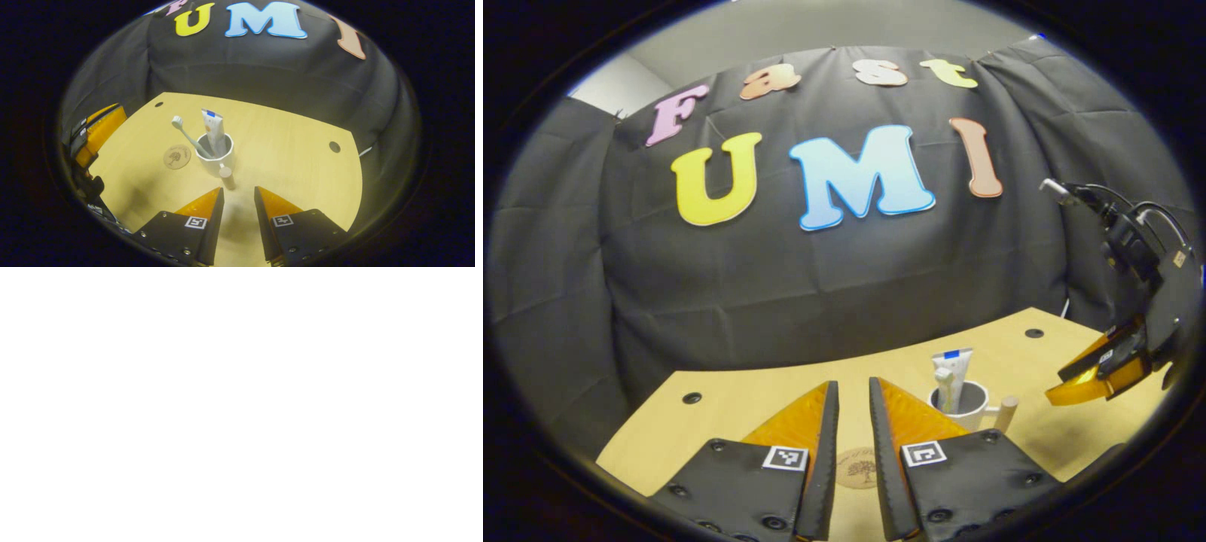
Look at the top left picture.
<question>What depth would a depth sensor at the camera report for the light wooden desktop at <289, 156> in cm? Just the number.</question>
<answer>31.9</answer>
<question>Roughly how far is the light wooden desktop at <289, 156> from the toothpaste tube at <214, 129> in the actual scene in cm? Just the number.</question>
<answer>23.6</answer>
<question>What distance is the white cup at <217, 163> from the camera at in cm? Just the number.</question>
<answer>22.4</answer>
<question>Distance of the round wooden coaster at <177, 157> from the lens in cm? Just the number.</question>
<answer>32.7</answer>
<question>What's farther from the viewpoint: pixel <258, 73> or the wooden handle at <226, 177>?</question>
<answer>pixel <258, 73></answer>
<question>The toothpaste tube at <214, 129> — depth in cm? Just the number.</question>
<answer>20.9</answer>
